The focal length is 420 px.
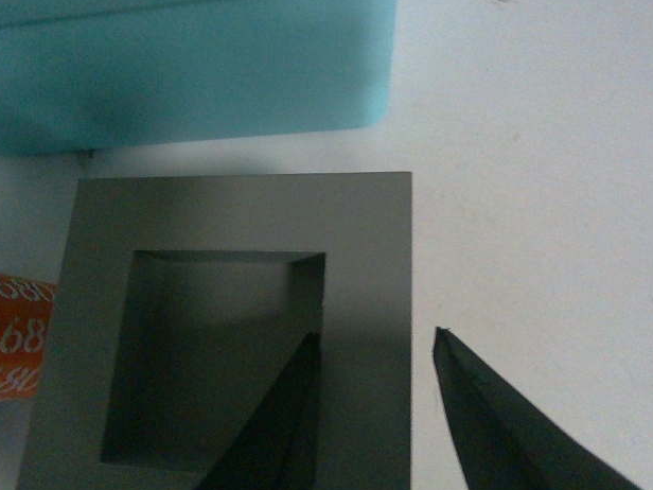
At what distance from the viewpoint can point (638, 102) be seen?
0.180m

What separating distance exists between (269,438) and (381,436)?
0.094 feet

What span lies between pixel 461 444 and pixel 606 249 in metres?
0.123

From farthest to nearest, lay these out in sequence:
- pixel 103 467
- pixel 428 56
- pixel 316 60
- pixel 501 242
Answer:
pixel 428 56
pixel 501 242
pixel 316 60
pixel 103 467

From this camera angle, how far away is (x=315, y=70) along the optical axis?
0.149 metres

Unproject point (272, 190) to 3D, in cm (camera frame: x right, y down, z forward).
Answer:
(-1.3, -1.3, 10.3)

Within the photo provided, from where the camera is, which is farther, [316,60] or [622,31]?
[622,31]

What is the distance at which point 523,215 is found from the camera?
17.6 cm

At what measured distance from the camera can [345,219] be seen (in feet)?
0.323

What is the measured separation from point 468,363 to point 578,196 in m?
0.125

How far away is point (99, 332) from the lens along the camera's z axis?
0.328 ft

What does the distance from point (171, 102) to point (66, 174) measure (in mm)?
90

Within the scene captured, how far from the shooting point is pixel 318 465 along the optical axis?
0.086m

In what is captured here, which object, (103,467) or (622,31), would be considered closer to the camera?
(103,467)

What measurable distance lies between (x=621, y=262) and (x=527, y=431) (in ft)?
0.433

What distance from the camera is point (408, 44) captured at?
0.666 feet

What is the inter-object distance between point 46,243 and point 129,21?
13.6cm

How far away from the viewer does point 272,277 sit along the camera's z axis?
109 millimetres

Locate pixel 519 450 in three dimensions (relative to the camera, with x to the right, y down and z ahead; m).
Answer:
(0.030, 0.031, 0.064)

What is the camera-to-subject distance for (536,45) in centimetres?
19.3

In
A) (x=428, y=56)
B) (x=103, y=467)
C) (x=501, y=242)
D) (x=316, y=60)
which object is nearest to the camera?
(x=103, y=467)

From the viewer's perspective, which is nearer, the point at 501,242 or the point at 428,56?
the point at 501,242

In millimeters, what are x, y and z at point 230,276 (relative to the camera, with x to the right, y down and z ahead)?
(-25, 8, 111)
